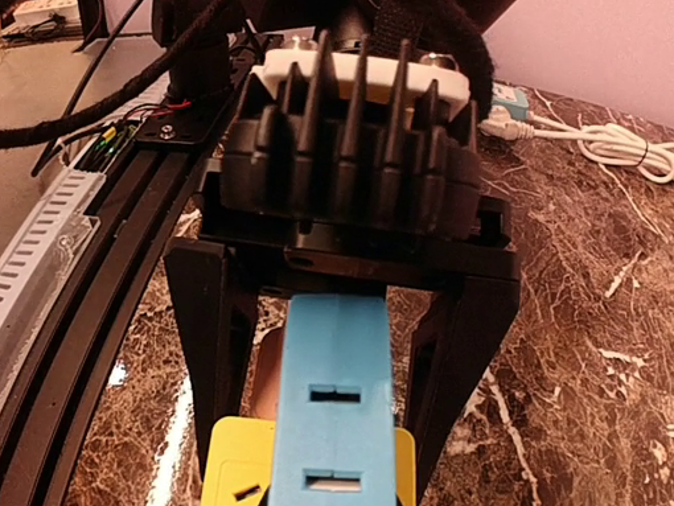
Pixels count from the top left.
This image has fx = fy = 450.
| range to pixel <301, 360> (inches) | 2.6 |
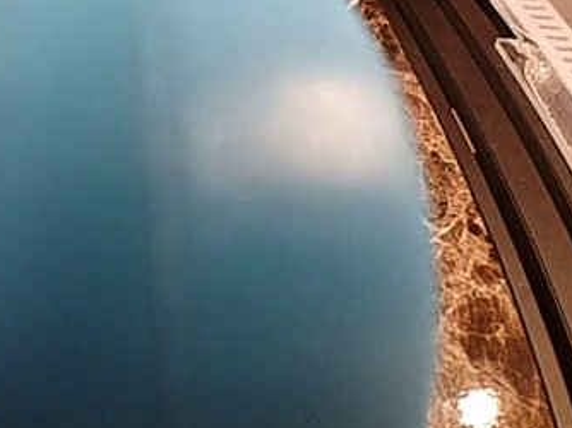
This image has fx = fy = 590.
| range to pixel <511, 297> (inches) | 8.2 |
